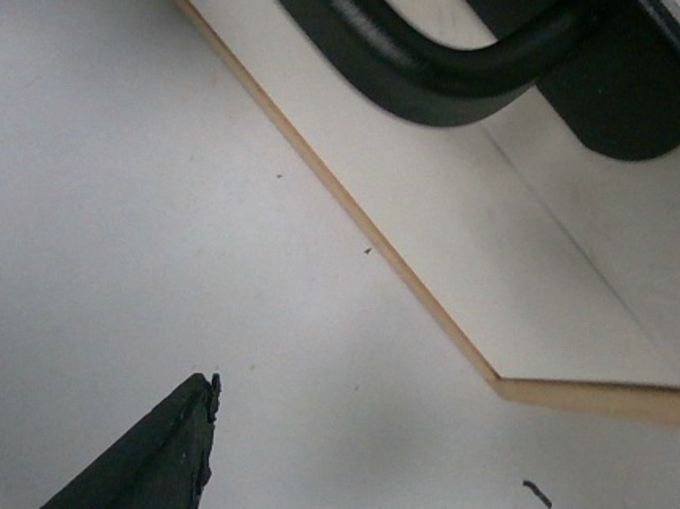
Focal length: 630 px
Looking through the wrist camera, the vertical separation between the gripper's forward line and the black handle at pixel column 427, row 81 is 1.8 inches up.
